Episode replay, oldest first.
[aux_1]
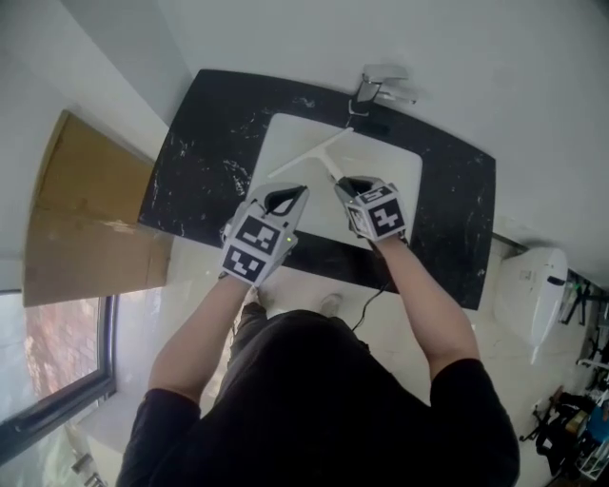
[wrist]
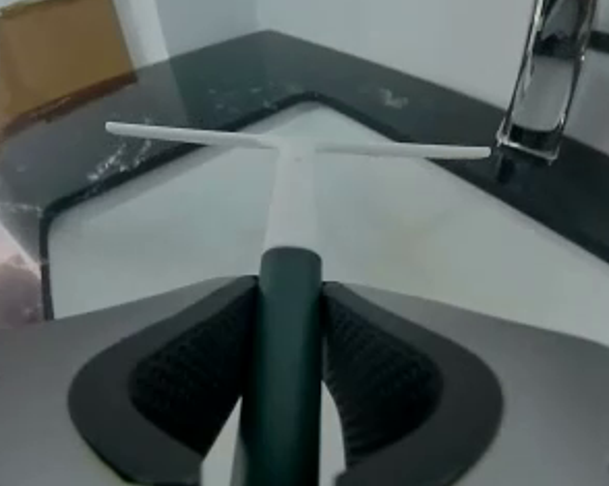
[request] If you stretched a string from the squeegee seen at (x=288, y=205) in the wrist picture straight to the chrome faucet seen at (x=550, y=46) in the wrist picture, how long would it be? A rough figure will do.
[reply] 21 centimetres
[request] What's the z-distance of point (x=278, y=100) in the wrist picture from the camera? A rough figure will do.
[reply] 31 centimetres
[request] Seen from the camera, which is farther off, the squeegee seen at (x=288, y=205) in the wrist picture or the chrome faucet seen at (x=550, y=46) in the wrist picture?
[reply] The chrome faucet
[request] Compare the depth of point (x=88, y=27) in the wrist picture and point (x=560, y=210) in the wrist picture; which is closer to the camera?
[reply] Point (x=560, y=210) in the wrist picture
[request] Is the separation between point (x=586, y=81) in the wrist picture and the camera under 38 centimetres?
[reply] Yep
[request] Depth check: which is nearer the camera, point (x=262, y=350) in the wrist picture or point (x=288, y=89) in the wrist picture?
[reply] Point (x=262, y=350) in the wrist picture
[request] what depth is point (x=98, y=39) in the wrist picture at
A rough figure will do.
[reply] 59 centimetres
